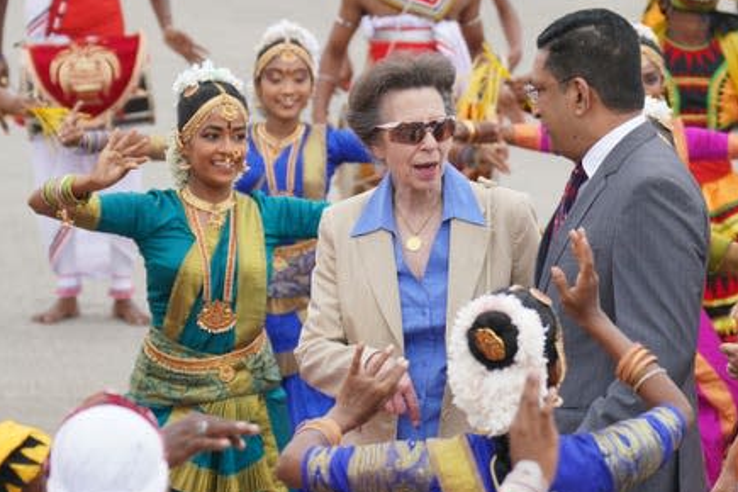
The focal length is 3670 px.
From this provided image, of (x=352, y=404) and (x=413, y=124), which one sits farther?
(x=413, y=124)

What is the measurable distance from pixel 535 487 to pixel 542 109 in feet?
7.24

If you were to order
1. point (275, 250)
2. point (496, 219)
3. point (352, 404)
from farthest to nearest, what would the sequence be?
point (275, 250)
point (496, 219)
point (352, 404)

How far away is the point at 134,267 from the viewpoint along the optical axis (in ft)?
68.2

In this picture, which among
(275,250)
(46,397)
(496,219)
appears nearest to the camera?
(496,219)

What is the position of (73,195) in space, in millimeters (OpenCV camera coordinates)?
(-933, -158, 11587)

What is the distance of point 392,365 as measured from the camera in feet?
26.1

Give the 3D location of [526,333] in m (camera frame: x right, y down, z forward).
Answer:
(0.32, 0.18, 7.46)

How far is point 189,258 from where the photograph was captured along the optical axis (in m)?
11.8

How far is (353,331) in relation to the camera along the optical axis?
9.96 m

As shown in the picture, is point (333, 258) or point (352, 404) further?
point (333, 258)

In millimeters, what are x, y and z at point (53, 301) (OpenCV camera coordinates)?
(-1718, 300, 19956)

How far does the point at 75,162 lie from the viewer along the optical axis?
18136 millimetres

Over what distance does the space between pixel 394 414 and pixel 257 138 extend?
5081 millimetres

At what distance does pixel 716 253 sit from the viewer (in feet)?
38.1

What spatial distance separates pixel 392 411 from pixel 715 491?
1.78 metres

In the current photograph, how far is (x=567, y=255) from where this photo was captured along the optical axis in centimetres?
892

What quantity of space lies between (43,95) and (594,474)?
411 inches

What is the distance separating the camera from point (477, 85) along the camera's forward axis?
1559 centimetres

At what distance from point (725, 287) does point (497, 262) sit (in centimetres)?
524

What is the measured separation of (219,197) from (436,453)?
14.3 ft

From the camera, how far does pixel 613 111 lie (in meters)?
9.08

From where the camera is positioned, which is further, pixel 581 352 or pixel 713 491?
pixel 713 491
